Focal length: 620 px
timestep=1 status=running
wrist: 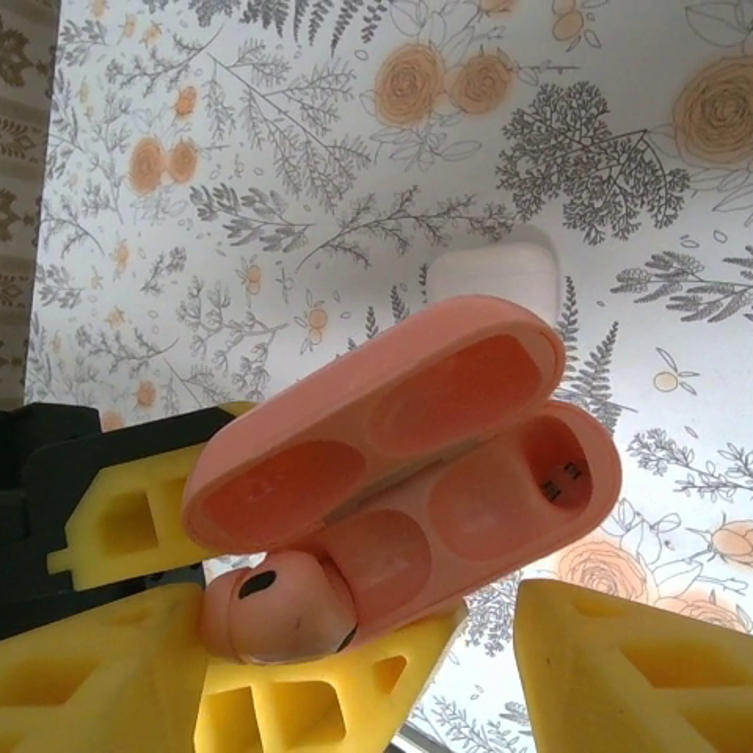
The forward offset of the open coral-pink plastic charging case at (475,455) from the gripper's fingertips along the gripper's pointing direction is 0.3 in.
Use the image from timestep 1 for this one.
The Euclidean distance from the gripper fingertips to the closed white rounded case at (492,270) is 7.8 in.
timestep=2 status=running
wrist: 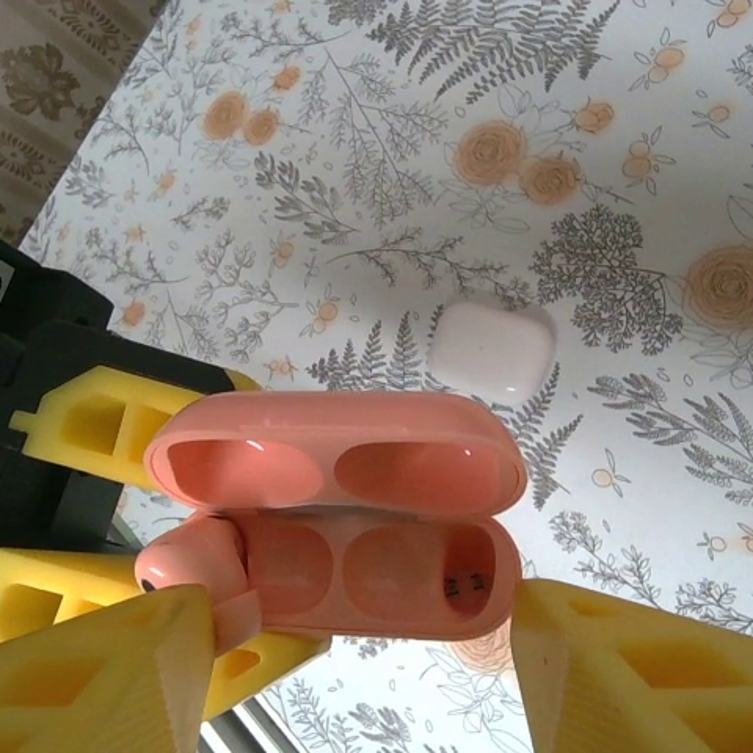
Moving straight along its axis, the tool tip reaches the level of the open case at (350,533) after 0.5 in.
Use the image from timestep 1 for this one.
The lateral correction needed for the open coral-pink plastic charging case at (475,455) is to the right.
